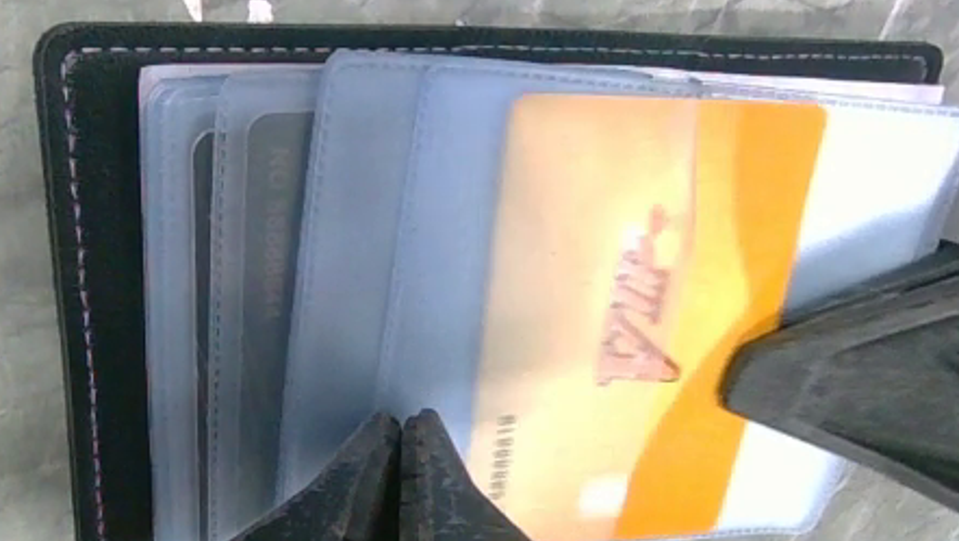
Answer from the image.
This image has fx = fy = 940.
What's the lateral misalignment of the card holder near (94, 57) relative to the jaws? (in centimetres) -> left 3.7 cm
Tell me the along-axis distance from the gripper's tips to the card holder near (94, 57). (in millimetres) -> ~18 mm
